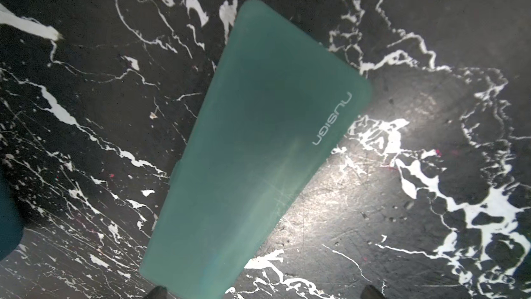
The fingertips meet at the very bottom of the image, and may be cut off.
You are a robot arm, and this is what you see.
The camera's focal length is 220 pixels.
Report the horizontal and vertical correction that brings the gripper in line with the green pencil case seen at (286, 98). Answer in centimetres. Right by 0.9 cm, then up by 7.1 cm
What's the approach distance from the fingertips to the green pencil case? Answer in centimetres. About 4.4 cm
